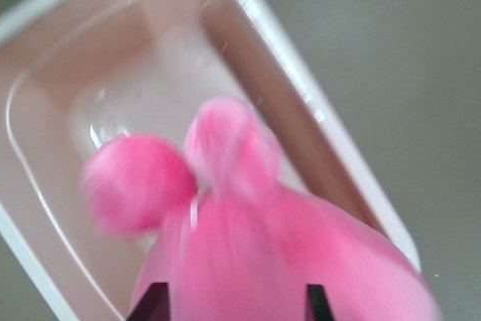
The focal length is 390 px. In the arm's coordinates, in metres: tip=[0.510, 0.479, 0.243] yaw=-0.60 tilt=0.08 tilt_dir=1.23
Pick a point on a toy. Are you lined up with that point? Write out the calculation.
Toy: pixel (243, 253)
Where the gripper would land: (243, 287)
Offset right in the image ~ -0.001 m
Offset up in the image ~ 0.014 m
Image right, in the arm's axes = (cos(yaw), sin(yaw)) = (cos(-0.60), sin(-0.60)) = (0.825, -0.565)
Image up, in the arm's axes = (-sin(yaw), cos(yaw)) = (0.565, 0.825)
Move = offset right * image right + offset up * image up = -0.001 * (0.825, -0.565) + 0.014 * (0.565, 0.825) = (0.007, 0.012) m
Goal = tip + move = (0.510, 0.479) + (0.007, 0.012) = (0.517, 0.491) m
Length of the move = sqrt(0.007**2 + 0.012**2) = 0.014 m
Lined up (within 0.02 m)? 0.014 < 0.02, so yes
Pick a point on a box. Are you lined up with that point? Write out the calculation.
Box: pixel (51, 71)
Where the gripper would land: (243, 287)
Offset right in the image ~ -0.187 m
Offset up in the image ~ 0.139 m
Image right, in the arm's axes = (cos(yaw), sin(yaw)) = (cos(-0.60), sin(-0.60)) = (0.825, -0.565)
Image up, in the arm's axes = (-sin(yaw), cos(yaw)) = (0.565, 0.825)
Move = offset right * image right + offset up * image up = -0.187 * (0.825, -0.565) + 0.139 * (0.565, 0.825) = (-0.076, 0.220) m
Goal = tip + move = (0.510, 0.479) + (-0.076, 0.220) = (0.434, 0.699) m
Length of the move = sqrt((-0.076)**2 + 0.220**2) = 0.233 m
Lined up (within 0.02 m)? 0.233 >= 0.02, so no
